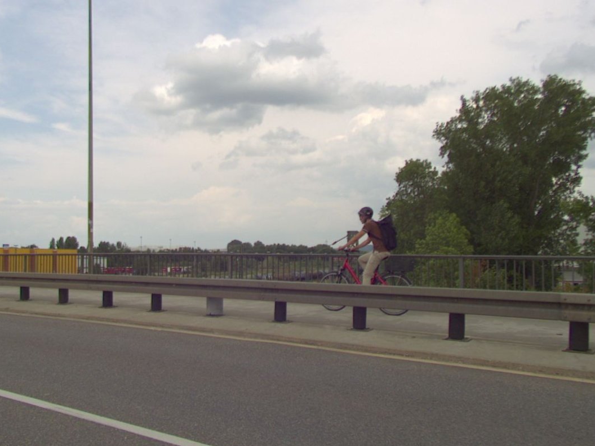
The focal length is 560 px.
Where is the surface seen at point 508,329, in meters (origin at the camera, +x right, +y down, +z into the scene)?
(2.90, 1.45, 8.37)

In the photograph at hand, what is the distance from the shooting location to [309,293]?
27.0 ft

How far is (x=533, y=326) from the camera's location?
8.63m

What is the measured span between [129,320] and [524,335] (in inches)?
234

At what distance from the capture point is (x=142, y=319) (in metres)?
9.40

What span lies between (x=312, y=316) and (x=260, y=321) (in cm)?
108

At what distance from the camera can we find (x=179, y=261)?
43.6 ft

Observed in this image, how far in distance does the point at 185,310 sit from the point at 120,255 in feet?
15.0

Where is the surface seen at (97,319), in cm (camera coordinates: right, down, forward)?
(-358, 167, 964)

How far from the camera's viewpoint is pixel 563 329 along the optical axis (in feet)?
27.9

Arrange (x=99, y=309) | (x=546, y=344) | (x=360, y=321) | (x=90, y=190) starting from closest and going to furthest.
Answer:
(x=546, y=344) < (x=360, y=321) < (x=99, y=309) < (x=90, y=190)

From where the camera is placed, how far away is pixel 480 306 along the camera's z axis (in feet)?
23.3

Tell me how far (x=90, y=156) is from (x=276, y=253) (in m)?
6.76

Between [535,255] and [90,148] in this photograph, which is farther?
[90,148]

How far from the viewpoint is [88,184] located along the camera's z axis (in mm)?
15231

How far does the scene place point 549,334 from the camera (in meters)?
7.92

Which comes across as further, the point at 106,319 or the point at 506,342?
the point at 106,319

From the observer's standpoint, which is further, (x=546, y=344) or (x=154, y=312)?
(x=154, y=312)

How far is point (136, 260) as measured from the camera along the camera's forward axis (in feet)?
45.8

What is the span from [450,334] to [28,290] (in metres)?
9.08

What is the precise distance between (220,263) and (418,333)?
588 cm

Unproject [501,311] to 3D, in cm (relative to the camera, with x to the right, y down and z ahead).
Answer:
(234, 101, 698)

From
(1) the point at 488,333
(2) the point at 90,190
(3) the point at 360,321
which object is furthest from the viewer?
(2) the point at 90,190
